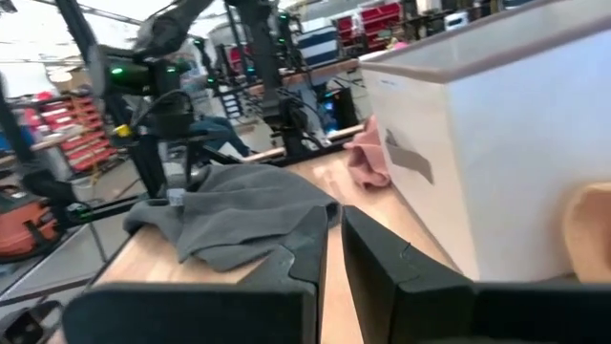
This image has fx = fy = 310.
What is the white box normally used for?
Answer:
Holding or storing things
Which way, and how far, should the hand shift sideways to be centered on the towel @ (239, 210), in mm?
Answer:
117 millimeters left
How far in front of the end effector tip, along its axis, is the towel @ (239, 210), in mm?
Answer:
roughly 364 millimeters
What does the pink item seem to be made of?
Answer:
It seems to be made of soft fabric.
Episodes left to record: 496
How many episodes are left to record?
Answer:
There are 496 episodes left to record.
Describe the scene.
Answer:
A wooden-looking work surface holds a crumpled dark grey cloth, a pink cloth and a large white box. Black robot arms stand at the far side, and black gripper fingers reach in from the bottom edge. The cluttered room behind has red items on racks or shelves.
